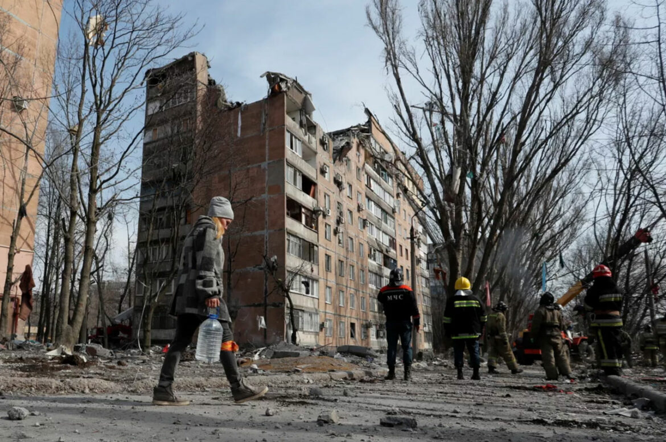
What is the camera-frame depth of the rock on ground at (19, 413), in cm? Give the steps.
Edges: (6, 413), (29, 413)
Real size across the line of sight ~ 14.9 cm
Size in pixels = 29 - 6 = 23 px
Focal length ~ 510 px
Depth = focal length * real size / size in pixels = 510 * 14.9 / 23 = 330.4 cm
